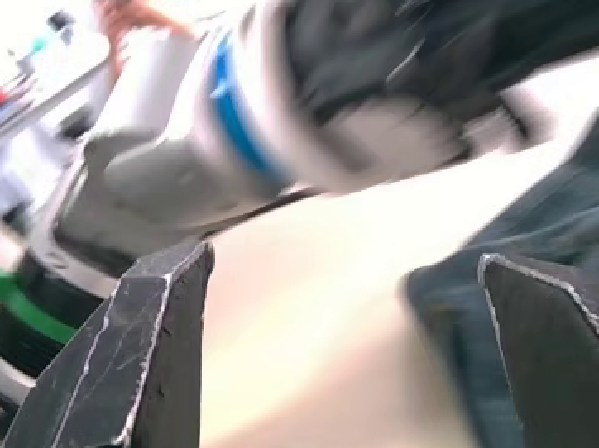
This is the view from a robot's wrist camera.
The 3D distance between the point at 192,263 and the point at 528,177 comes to 355 mm.
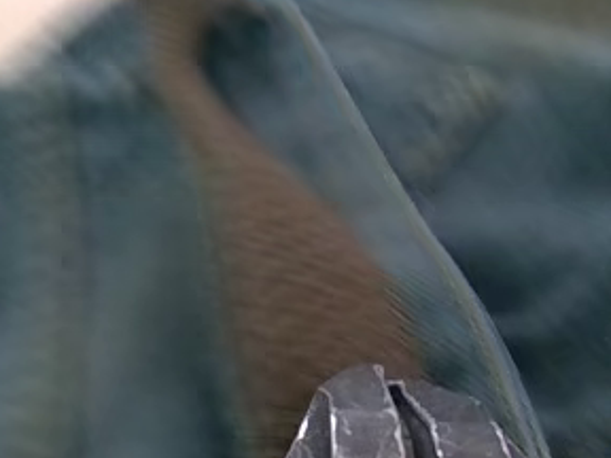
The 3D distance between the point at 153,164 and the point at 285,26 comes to 48 mm.
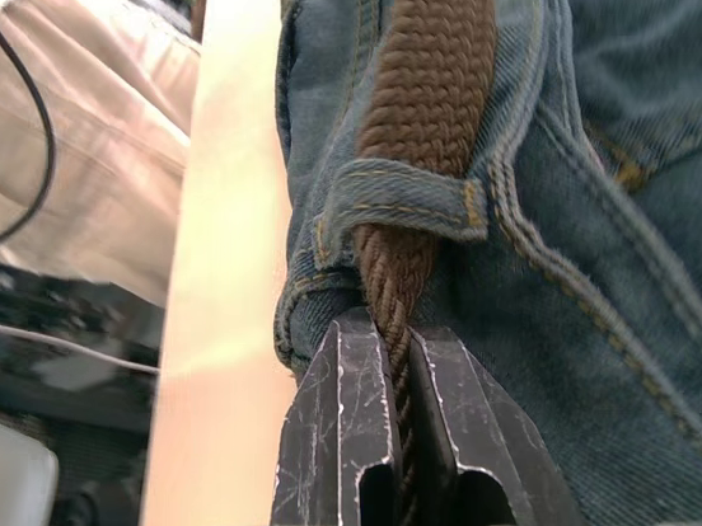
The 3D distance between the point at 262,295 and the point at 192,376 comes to 59 mm.
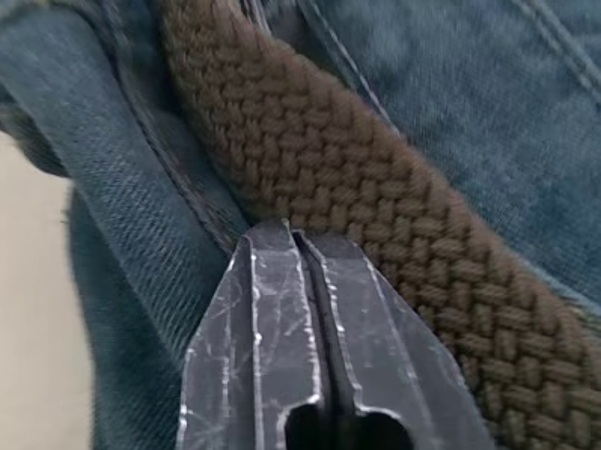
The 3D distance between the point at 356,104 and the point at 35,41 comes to 58 mm.
